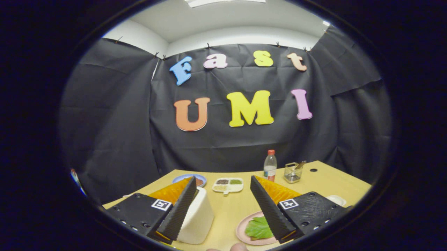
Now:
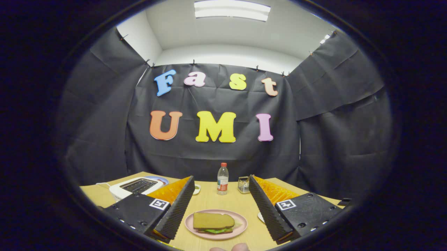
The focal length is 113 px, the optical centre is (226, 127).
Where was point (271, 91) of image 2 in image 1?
[300, 66]
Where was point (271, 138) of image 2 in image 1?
[310, 115]
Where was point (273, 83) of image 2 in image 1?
[300, 58]
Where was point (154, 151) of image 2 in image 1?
[184, 144]
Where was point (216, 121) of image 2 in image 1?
[249, 102]
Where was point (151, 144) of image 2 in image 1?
[180, 138]
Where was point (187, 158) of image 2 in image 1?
[224, 147]
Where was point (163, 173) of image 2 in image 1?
[198, 167]
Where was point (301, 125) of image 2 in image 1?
[336, 101]
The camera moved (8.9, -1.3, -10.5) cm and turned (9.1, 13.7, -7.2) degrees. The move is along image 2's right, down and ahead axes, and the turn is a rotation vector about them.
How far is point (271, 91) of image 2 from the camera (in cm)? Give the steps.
Same point in image 1: (300, 66)
Lens distortion: too large to triangulate
Depth ≈ 117.9 cm
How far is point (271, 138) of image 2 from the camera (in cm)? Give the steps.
Same point in image 1: (310, 115)
Lens distortion: too large to triangulate
Depth ≈ 106.1 cm
